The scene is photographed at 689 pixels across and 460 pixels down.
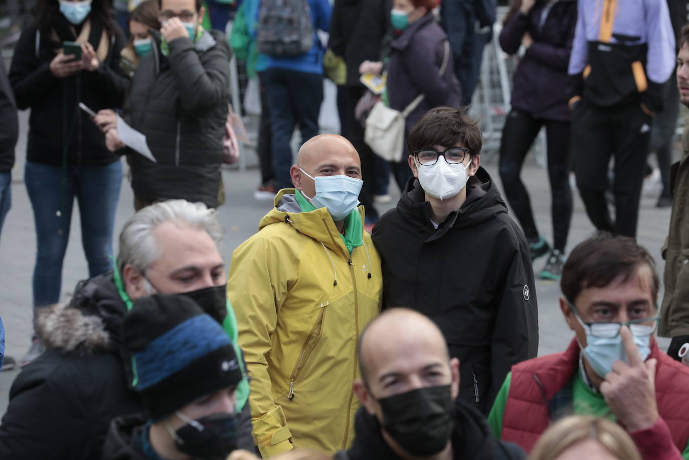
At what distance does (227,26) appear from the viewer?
24.0 meters

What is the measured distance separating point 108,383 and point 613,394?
4.20ft

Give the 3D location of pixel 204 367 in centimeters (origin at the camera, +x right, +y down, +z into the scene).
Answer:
(-32, 31, 448)

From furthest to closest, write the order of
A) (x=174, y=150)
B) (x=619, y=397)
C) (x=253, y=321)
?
(x=174, y=150) → (x=253, y=321) → (x=619, y=397)

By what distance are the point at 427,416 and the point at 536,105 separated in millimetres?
10418

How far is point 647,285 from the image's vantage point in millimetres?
5398

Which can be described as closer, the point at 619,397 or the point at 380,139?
the point at 619,397

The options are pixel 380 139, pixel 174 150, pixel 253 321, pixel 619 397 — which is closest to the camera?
pixel 619 397

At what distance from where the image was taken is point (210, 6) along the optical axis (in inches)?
928

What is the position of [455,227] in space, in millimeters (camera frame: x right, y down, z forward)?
(419, -10, 7395)

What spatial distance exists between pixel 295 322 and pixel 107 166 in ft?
16.1

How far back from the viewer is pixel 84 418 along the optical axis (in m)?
4.85

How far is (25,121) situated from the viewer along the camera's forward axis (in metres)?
23.9

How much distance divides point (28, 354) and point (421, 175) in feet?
13.7

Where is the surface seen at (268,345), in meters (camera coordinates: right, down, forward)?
(-0.27, 0.41, 7.00)

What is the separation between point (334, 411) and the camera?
7129mm

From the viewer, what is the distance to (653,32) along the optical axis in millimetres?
13195

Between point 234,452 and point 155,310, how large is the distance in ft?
1.35

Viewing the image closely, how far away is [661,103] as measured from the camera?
13.4m

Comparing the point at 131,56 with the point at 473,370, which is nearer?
the point at 473,370

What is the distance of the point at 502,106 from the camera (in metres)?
25.7

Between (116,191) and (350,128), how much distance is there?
6415 millimetres

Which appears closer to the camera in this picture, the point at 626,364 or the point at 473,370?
the point at 626,364
